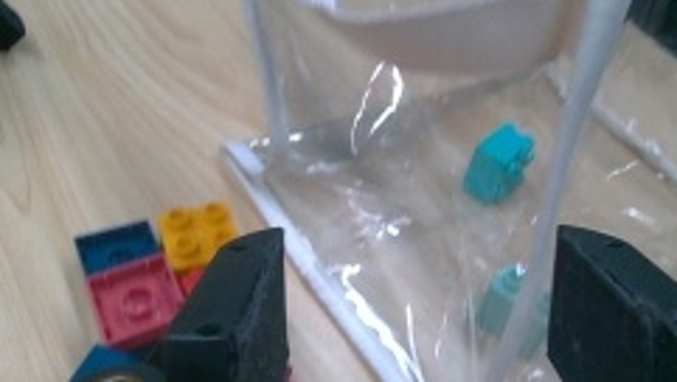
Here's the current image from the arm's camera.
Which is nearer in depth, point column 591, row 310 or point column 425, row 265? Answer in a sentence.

Point column 591, row 310 is closer.

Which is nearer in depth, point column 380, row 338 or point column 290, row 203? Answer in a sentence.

Point column 380, row 338 is closer.

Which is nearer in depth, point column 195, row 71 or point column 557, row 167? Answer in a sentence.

Point column 557, row 167 is closer.

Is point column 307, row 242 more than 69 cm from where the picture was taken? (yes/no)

no

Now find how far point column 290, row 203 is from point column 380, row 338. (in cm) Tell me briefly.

About 8.7 cm.

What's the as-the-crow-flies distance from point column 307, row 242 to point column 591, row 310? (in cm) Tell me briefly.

21.3 cm or so.

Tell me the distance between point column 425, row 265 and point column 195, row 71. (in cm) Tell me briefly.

~18.6 cm

